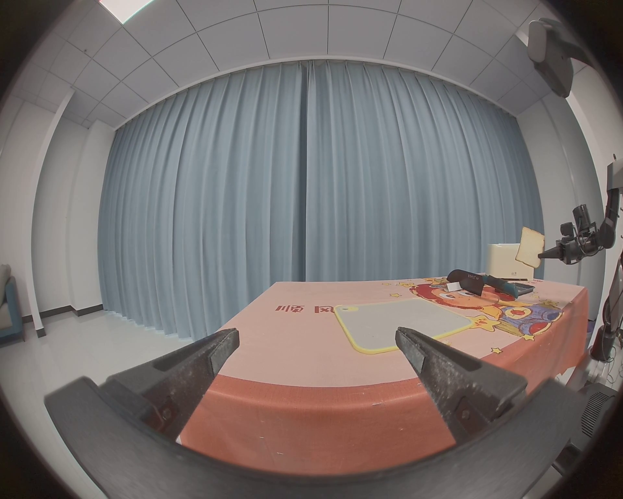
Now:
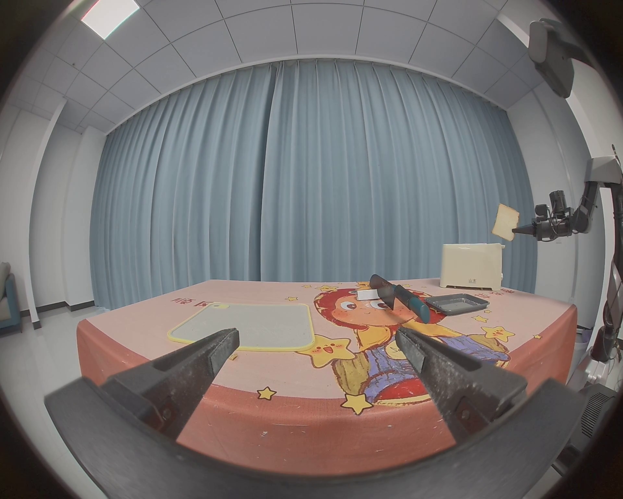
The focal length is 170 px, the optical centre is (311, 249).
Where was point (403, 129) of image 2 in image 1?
[432, 135]
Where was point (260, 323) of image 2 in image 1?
[411, 318]
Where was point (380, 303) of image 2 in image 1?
[466, 292]
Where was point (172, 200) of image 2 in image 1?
[199, 198]
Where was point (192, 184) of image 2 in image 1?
[224, 181]
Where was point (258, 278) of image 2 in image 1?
[303, 278]
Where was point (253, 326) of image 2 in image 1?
[409, 321]
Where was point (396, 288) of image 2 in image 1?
[488, 277]
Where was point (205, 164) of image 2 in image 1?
[237, 160]
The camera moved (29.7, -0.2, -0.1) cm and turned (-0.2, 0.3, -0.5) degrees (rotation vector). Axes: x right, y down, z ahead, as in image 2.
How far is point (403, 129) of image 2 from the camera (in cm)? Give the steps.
In image 1: (432, 135)
Lens distortion: too large to triangulate
Depth by eye ~ 114.1 cm
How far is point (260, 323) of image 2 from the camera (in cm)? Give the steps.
In image 1: (411, 318)
Lens distortion: too large to triangulate
Depth by eye ~ 30.5 cm
